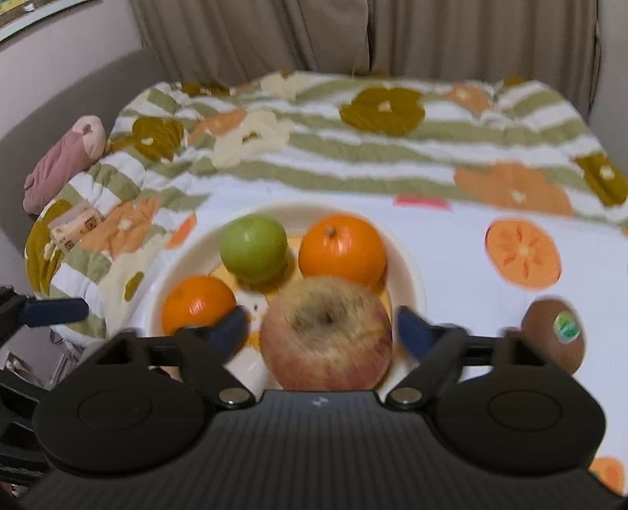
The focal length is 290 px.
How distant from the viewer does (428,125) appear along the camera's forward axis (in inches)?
26.86

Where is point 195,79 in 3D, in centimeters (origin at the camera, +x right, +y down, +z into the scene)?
(-65.6, -85.8, 128.9)

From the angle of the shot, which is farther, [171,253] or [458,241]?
[171,253]

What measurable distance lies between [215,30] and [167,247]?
1.335 metres

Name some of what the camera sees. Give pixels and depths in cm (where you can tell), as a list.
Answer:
- cream plate [411,271]: 19.1 cm
- green apple [254,248]: 20.8 cm
- large reddish apple [326,333]: 11.0 cm
- small packet [73,229]: 57.4 cm
- pink soft toy [62,160]
- kiwi [555,335]: 13.4 cm

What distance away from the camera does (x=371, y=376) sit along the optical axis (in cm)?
10.9

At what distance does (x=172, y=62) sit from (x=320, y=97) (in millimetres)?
943

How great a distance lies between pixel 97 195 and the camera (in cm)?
68.9

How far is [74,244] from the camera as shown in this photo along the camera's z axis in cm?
57.4

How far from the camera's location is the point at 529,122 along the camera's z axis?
0.716m

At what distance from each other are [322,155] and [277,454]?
0.709 meters

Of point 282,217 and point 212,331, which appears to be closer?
point 212,331

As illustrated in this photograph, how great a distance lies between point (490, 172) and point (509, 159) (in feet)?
0.263

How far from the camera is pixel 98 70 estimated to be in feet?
2.751

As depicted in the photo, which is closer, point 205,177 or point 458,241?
point 458,241

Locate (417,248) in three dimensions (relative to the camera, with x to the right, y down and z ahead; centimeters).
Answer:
(8.7, 0.7, 24.6)

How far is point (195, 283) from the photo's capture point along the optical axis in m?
0.188

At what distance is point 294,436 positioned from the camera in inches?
1.78
